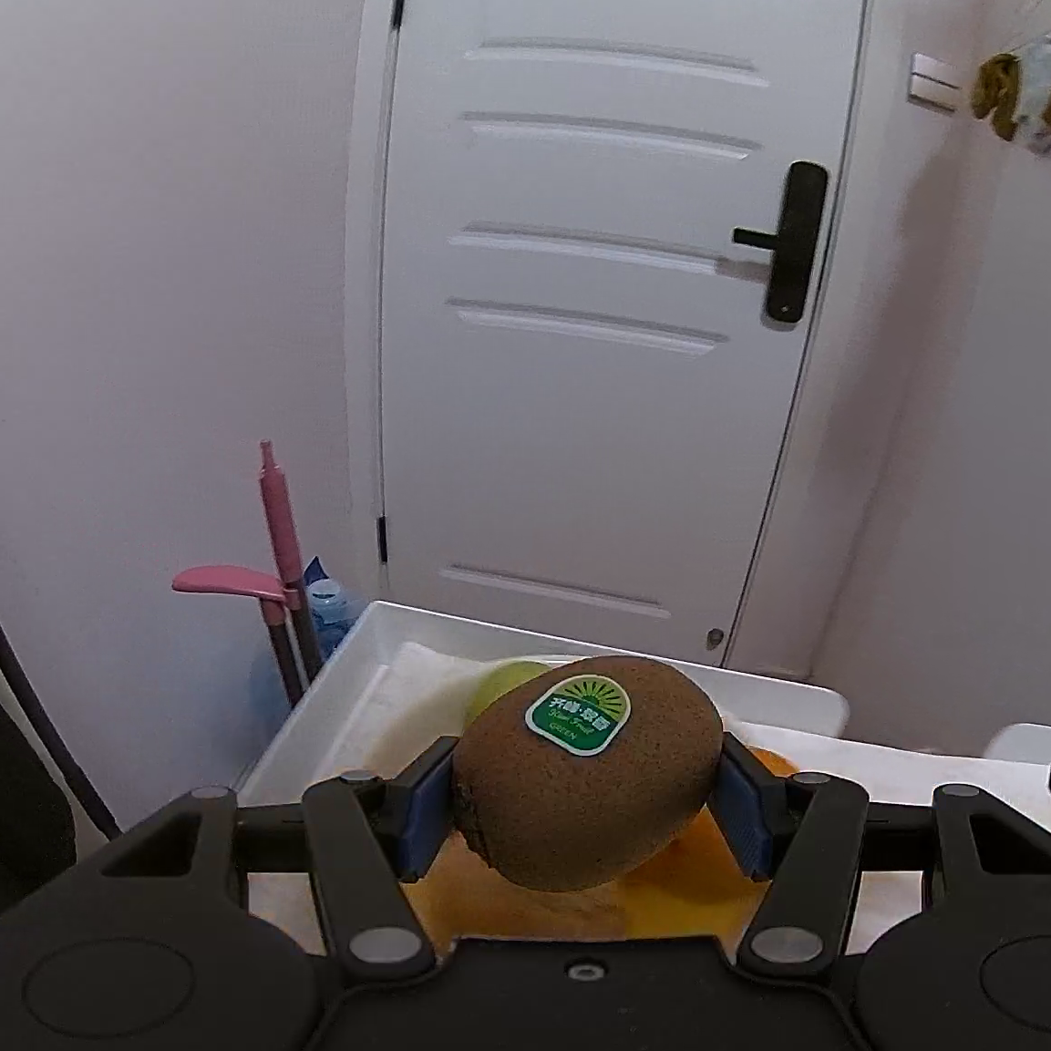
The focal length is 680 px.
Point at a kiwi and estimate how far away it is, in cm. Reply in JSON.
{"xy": [562, 821], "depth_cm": 11.8}
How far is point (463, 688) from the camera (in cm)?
32.5
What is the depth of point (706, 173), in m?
0.915
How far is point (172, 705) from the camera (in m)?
0.833
